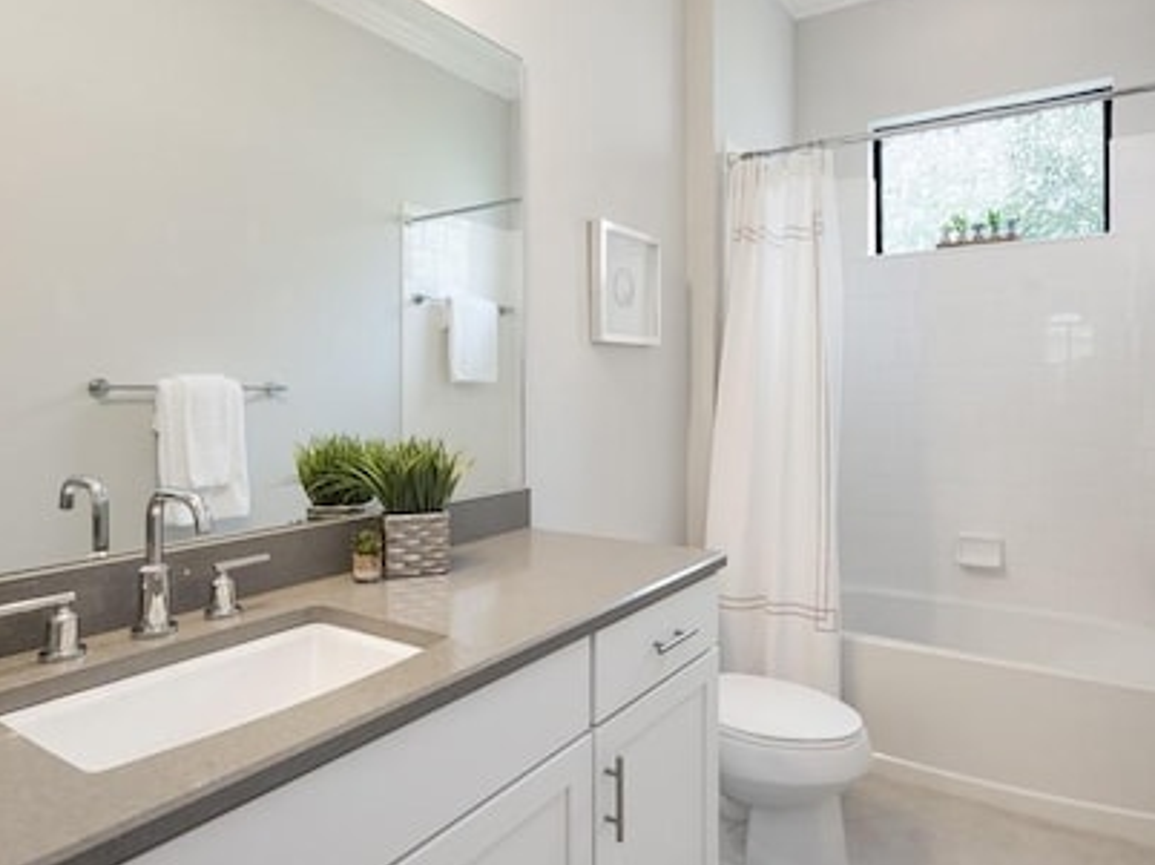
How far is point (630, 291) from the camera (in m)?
2.192
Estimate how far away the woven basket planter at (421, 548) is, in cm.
139.3
